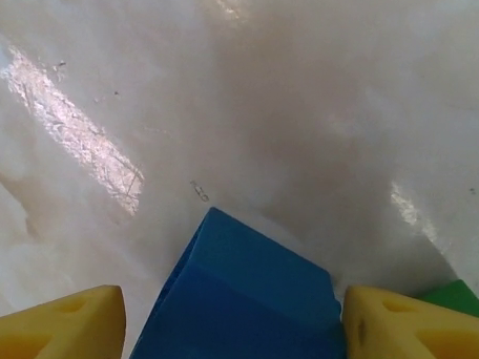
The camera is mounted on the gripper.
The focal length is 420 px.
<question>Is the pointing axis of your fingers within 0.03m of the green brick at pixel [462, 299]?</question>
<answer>no</answer>
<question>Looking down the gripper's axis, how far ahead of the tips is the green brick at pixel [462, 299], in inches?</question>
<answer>0.3in in the pointing direction.</answer>
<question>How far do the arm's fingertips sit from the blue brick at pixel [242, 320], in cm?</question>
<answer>approx 1.0cm</answer>
